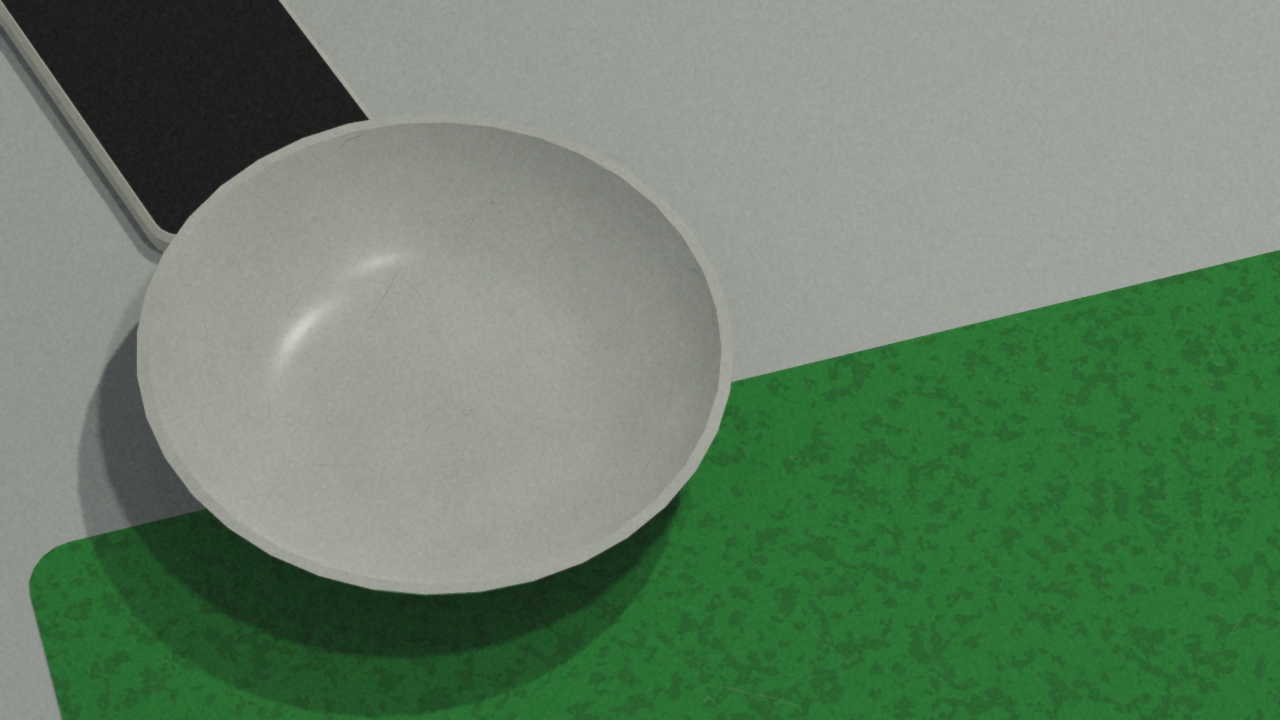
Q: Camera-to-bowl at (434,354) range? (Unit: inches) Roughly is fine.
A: 34
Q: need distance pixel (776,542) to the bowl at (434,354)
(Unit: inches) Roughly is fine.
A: 4
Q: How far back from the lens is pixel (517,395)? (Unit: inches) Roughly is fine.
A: 34
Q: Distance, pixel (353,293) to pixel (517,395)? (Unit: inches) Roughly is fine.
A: 2
